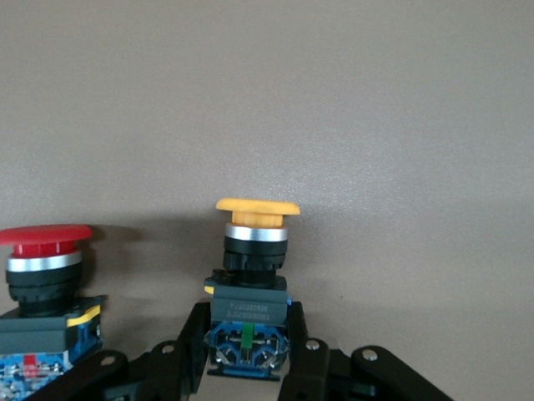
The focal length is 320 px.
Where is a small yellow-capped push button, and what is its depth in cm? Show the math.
Location: (253, 213)
Opposite edges: (256, 228), (258, 199)
Size in pixels = sqrt((258 - 256)^2 + (228 - 199)^2) = 29 px
True size: about 1.3 cm
Distance = focal length * true size / size in pixels = 320 * 1.3 / 29 = 14.3 cm
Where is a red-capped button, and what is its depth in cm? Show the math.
Location: (34, 241)
Opposite edges: (45, 226), (47, 257)
Size in pixels = sqrt((47 - 45)^2 + (257 - 226)^2) = 31 px
True size: about 1.4 cm
Distance = focal length * true size / size in pixels = 320 * 1.4 / 31 = 14.5 cm
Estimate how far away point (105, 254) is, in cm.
17.0
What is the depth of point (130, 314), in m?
0.169
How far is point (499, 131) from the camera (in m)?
0.175
